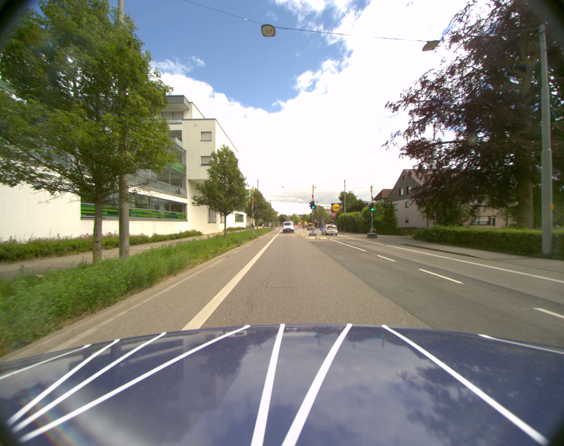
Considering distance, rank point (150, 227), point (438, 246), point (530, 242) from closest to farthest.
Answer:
point (530, 242)
point (438, 246)
point (150, 227)

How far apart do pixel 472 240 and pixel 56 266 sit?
20857mm

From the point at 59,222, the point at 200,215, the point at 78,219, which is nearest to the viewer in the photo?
the point at 59,222

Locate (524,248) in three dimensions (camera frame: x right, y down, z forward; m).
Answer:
(11.35, 1.09, 9.31)

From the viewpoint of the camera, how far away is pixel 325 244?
16310 mm

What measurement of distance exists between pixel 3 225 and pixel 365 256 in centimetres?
1628

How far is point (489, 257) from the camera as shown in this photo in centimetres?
1023

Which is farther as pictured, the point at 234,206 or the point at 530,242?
the point at 234,206

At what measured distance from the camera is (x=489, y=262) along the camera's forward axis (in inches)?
365

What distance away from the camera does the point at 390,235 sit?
2730cm

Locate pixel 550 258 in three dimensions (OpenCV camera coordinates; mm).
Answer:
(11399, 1429, 8454)

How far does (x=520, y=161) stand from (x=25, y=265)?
90.2ft

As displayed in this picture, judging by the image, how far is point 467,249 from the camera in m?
12.3

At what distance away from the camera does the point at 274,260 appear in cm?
913

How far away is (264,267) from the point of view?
7.77 metres

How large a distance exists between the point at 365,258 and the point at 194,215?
22018 millimetres

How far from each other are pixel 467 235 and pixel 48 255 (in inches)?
869

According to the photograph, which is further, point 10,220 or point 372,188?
point 372,188

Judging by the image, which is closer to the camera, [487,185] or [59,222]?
[59,222]

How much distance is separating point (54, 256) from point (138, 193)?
6582 mm

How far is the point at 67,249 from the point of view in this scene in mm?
9287

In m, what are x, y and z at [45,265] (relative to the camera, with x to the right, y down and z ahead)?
(-9.49, 1.60, 7.92)

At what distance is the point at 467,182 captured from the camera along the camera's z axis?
1646cm
